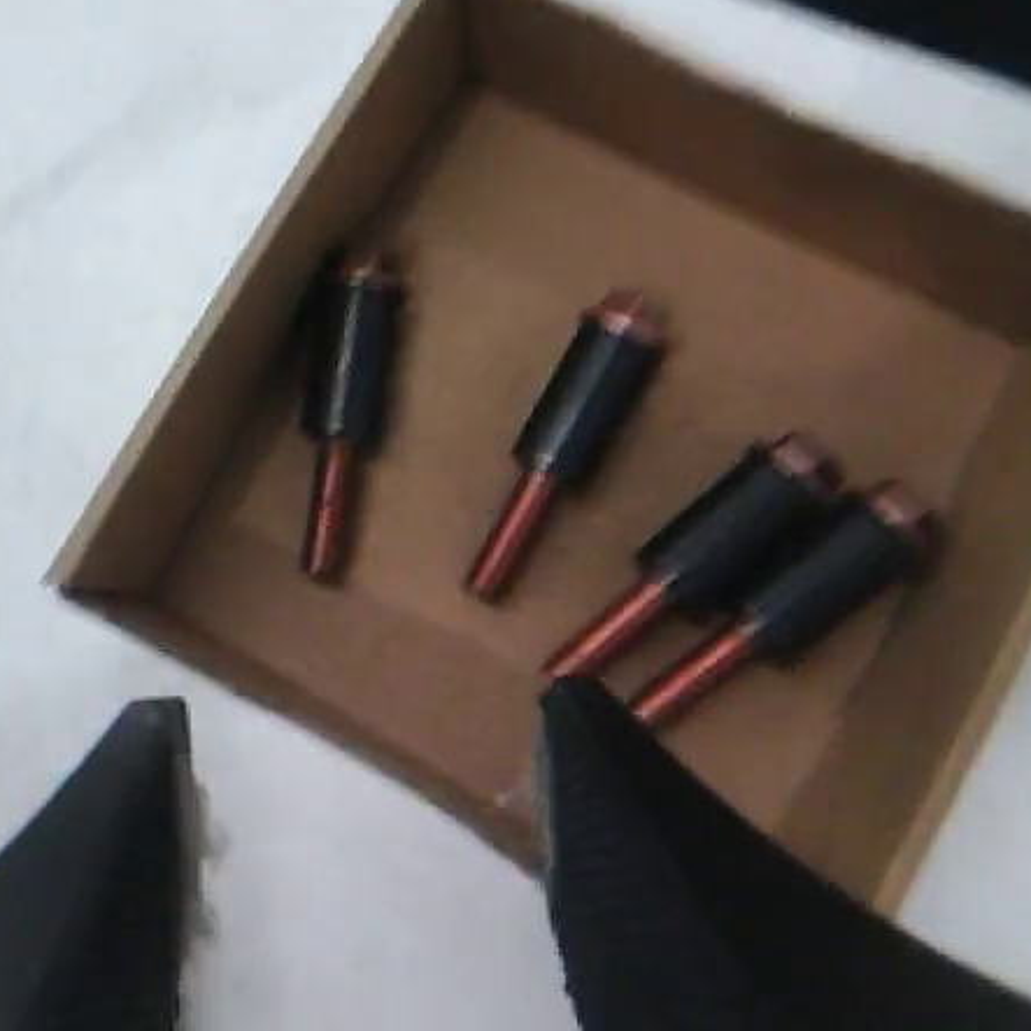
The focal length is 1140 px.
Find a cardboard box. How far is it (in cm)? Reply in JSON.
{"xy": [859, 299], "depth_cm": 27.2}
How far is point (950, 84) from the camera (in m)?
0.28
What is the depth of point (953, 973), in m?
0.07
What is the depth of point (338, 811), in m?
0.26
